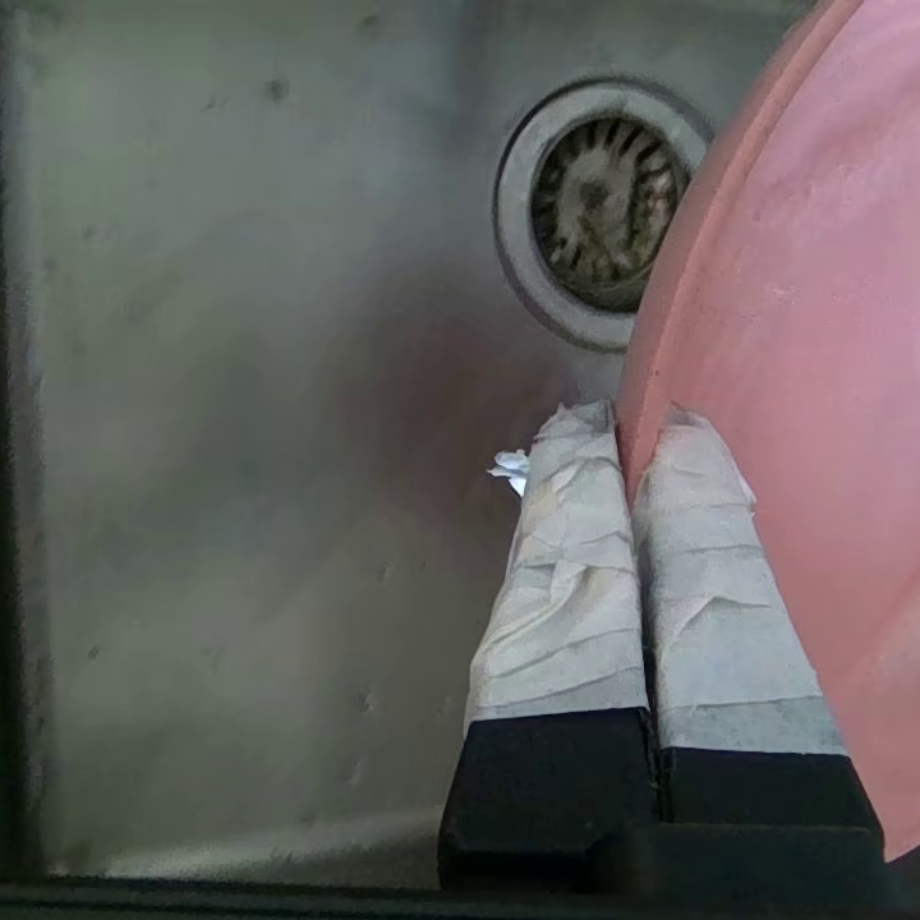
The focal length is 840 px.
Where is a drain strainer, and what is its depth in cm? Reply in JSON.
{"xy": [607, 148], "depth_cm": 38.8}
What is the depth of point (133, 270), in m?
0.32
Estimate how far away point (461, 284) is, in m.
0.37
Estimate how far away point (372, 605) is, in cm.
36.6
